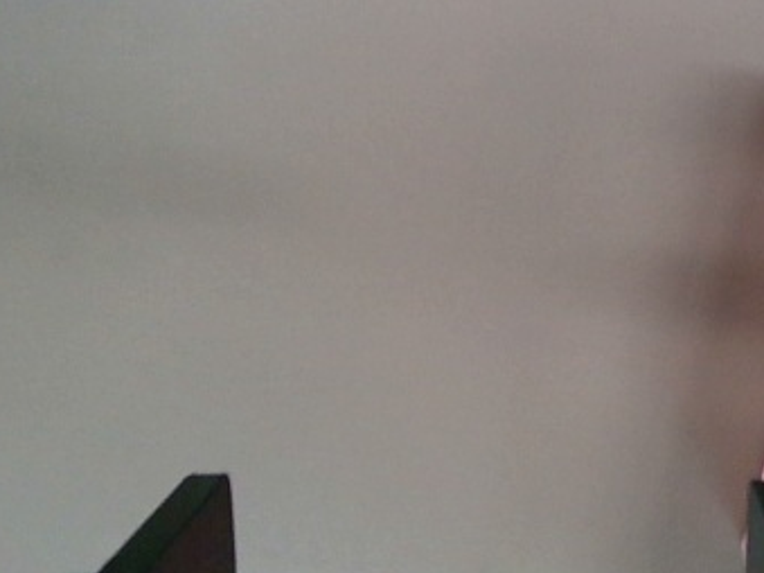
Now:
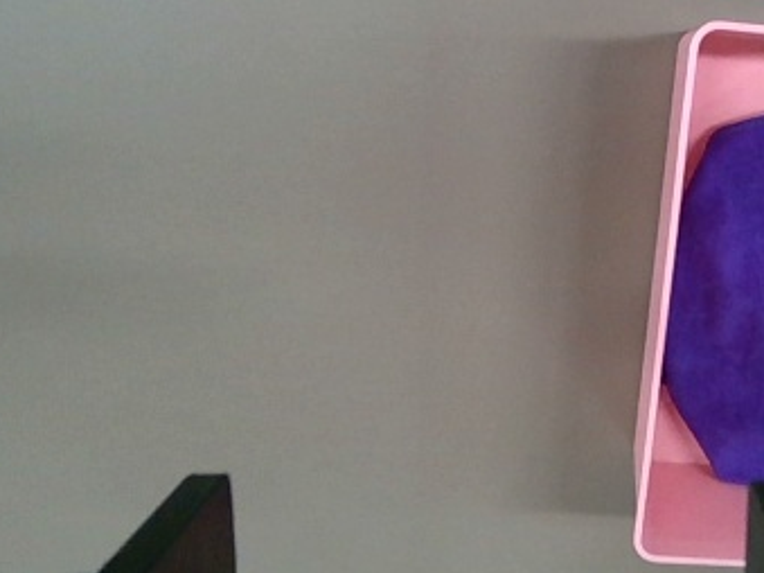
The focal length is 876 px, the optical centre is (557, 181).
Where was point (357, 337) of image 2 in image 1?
[440, 389]
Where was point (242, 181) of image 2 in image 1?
[324, 199]
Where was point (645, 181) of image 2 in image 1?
out of view
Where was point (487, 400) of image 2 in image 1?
[582, 473]
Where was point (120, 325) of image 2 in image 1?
[167, 346]
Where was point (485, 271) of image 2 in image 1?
[600, 332]
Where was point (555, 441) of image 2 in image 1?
[653, 525]
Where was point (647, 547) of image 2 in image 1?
out of view
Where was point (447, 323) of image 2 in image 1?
[547, 385]
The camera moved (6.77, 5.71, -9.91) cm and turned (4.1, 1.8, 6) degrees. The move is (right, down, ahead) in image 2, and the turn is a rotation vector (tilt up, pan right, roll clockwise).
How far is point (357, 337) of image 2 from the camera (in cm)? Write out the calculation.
Match in image 1: (440, 389)
Lens distortion: small
Without the rotation = (440, 389) rotated by (-4.1, -1.8, -6) degrees = (436, 470)
Disparity in y = 470 - 337 = 133 px
Pixels from centre = 470 - 181 = 289 px
Depth = (focal length × move down - pixels from centre × move ahead) / disparity = (876 × 5.71 - 289 × (-9.91)) / 133 = (5001.96 - (-2863.99)) / 133 = 7865.95 / 133 = 59.1 cm
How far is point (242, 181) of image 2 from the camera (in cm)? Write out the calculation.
Match in image 1: (324, 199)
Lens distortion: small
Without the rotation = (324, 199) rotated by (-4.1, -1.8, -6) degrees = (300, 288)
Disparity in y = 288 - 181 = 107 px
Pixels from centre = 288 - 181 = 107 px
Depth = (focal length × move down - pixels from centre × move ahead) / disparity = (876 × 5.71 - 107 × (-9.91)) / 107 = (5001.96 - (-1060.37)) / 107 = 6062.33 / 107 = 56.7 cm
